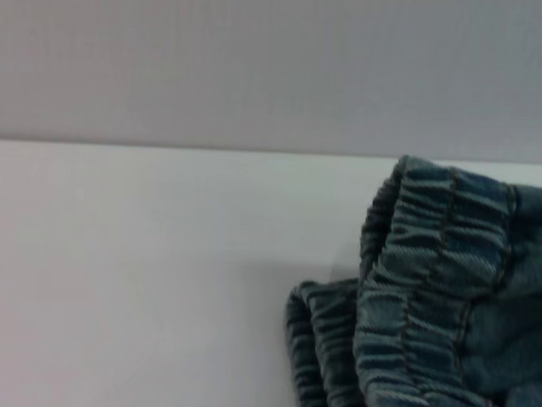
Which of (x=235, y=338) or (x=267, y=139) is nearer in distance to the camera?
(x=235, y=338)

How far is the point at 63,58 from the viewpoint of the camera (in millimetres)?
302

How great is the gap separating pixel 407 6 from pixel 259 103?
0.289ft

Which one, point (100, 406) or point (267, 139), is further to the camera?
point (267, 139)

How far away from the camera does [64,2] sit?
0.28 meters

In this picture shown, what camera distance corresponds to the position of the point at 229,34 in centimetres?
30.0

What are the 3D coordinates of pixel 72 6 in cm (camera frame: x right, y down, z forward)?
(-9.0, -8.9, 28.5)

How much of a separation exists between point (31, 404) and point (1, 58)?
0.533ft

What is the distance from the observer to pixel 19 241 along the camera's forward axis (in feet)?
0.94

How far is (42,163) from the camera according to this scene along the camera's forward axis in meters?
0.33

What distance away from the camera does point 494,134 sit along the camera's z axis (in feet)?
1.18

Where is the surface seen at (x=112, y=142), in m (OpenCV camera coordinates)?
(-0.085, -0.033, 0.340)

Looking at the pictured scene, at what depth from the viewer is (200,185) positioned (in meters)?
0.33

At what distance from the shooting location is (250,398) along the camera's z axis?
0.796 ft

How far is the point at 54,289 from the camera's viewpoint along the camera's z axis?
26.9 cm

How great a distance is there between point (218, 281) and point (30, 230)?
0.09m

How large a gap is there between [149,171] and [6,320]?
106 millimetres

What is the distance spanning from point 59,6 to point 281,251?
0.496ft

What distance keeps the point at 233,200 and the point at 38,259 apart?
0.10 meters

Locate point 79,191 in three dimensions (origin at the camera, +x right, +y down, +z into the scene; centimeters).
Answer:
(-9.5, -0.6, 31.4)
